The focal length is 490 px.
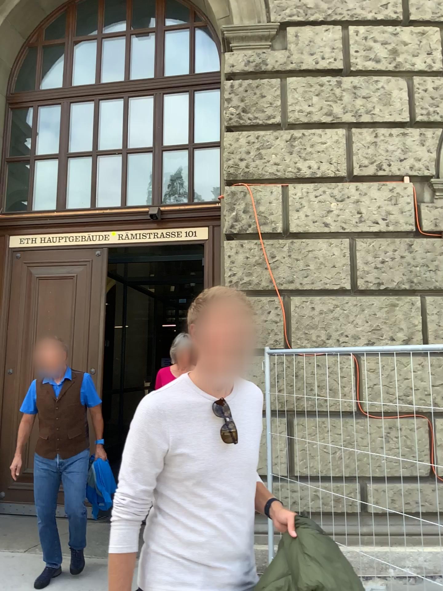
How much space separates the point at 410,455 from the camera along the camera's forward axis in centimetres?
396

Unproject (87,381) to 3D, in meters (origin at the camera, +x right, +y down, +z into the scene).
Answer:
(-1.05, 0.68, 3.82)

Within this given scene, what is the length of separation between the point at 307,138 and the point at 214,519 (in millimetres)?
3686

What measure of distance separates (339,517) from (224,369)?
2.95 meters

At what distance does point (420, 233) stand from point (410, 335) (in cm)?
89

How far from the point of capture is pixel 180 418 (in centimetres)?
152

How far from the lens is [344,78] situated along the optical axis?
14.7ft

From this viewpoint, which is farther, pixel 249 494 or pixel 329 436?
pixel 329 436

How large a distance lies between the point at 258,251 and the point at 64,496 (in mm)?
2467

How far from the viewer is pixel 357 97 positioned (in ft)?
14.7

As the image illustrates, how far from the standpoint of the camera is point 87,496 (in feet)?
12.3

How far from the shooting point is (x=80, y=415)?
3.70 metres

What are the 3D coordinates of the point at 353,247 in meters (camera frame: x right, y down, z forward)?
(1.13, -0.40, 4.25)

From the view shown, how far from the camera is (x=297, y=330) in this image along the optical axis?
4137 mm

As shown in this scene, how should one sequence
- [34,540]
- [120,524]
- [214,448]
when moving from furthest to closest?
[34,540] > [214,448] > [120,524]

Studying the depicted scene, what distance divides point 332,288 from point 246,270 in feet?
2.45

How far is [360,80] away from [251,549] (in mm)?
4184

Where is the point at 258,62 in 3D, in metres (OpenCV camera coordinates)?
(0.33, -2.15, 4.57)

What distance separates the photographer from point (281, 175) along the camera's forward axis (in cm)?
438

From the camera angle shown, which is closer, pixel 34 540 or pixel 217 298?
pixel 217 298

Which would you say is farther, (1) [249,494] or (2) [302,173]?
(2) [302,173]

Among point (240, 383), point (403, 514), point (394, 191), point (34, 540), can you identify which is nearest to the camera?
point (240, 383)

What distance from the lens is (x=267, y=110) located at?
4484mm
